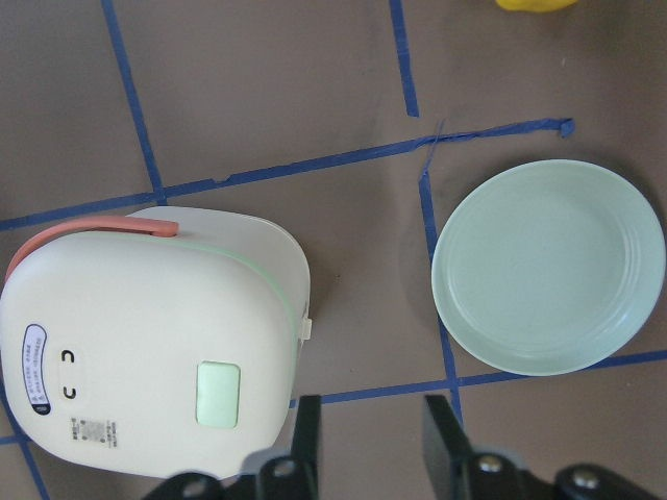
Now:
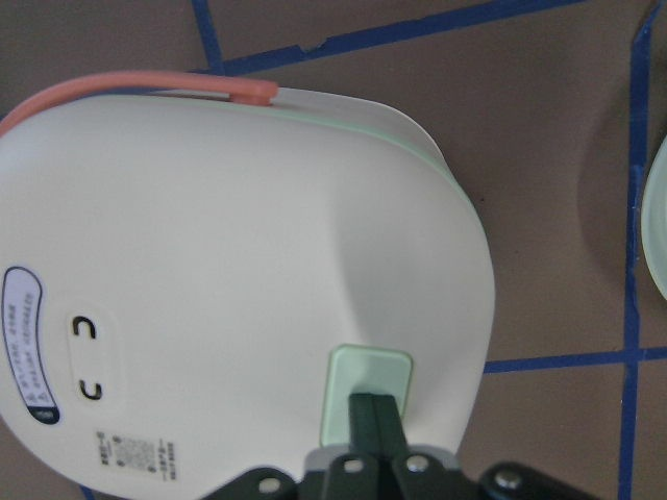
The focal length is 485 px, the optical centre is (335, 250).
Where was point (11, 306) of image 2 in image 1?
[28, 345]
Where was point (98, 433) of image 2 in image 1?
[72, 419]
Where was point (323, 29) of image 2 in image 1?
[228, 170]
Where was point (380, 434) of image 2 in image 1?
on the gripper
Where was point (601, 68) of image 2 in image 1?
[402, 194]
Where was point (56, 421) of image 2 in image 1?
[48, 412]
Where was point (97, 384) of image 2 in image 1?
[73, 389]
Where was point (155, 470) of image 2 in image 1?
[104, 441]
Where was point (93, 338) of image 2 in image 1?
[72, 362]
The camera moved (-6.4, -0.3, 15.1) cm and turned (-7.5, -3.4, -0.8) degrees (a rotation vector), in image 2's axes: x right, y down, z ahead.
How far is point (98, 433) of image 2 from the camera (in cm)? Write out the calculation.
Match in image 1: (72, 419)
Lens distortion: small
With the camera's turn undone = (72, 419) rotated by (7.5, 3.4, 0.8) degrees = (115, 344)
Shift in y = 344 − 433 = -89 px
Pixels from centre = 344 − 250 = 94 px
Depth = (focal length × move down − pixels from centre × move ahead) / shift = (485 × (-0.3) − 94 × 15.1) / (-89) = (-145.5 − 1419.4) / (-89) = -1564.9 / (-89) = 17.6 cm
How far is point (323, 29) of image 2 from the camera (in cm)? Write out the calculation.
Match in image 1: (228, 170)
Lens distortion: small
With the camera's turn undone = (228, 170) rotated by (7.5, 3.4, 0.8) degrees = (257, 103)
Shift in y = 103 − 29 = 74 px
Pixels from centre = 103 − 250 = -147 px
Depth = (focal length × move down − pixels from centre × move ahead) / shift = (485 × (-0.3) − (-147) × 15.1) / 74 = (-145.5 − (-2219.7)) / 74 = 2074.2 / 74 = 28.0 cm
